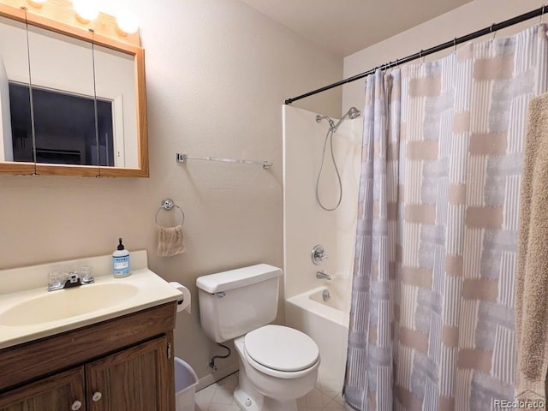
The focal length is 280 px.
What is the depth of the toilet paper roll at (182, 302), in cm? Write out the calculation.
Opposite edges: (178, 282), (186, 312)
True size ≈ 15.0 cm
Apparent size = √((186 − 178)² + (312 − 282)²) = 31 px
Distance from the camera = focal length × true size / apparent size = 280 × 15.0 / 31 = 135.5 cm
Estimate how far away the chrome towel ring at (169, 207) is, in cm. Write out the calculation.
Opposite edges: (154, 216), (185, 216)
True size ≈ 16.9 cm
Apparent size = 185 − 154 = 31 px
Distance from the camera = focal length × true size / apparent size = 280 × 16.9 / 31 = 152.6 cm
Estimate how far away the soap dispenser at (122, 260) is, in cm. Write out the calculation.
Opposite edges: (120, 237), (121, 277)
True size ≈ 19.0 cm
Apparent size = √((121 − 120)² + (277 − 237)²) = 40 px
Distance from the camera = focal length × true size / apparent size = 280 × 19.0 / 40 = 133.0 cm
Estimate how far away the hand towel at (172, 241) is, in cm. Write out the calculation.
Opposite edges: (170, 227), (170, 256)
True size ≈ 16.1 cm
Apparent size = 256 − 227 = 29 px
Distance from the camera = focal length × true size / apparent size = 280 × 16.1 / 29 = 155.4 cm
